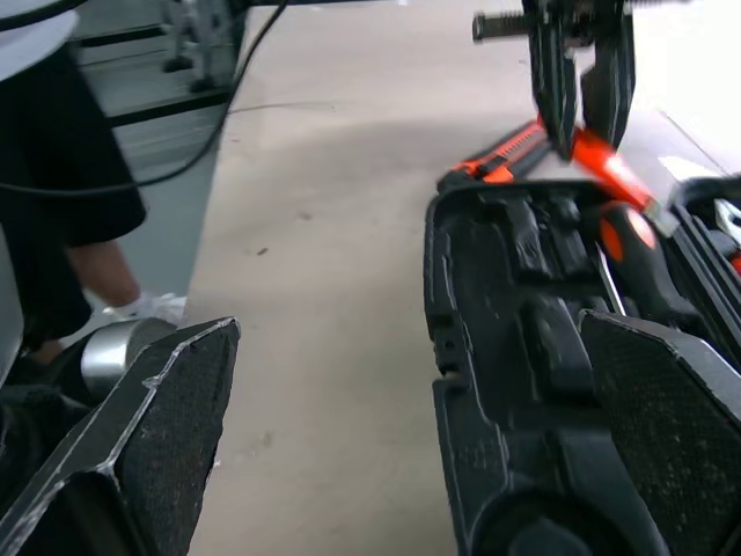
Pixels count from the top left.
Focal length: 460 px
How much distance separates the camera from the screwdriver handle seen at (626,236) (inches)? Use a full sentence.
The z-distance from the camera to the screwdriver handle seen at (626,236) is 9 in.

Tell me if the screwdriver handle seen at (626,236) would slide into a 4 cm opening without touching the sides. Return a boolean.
true

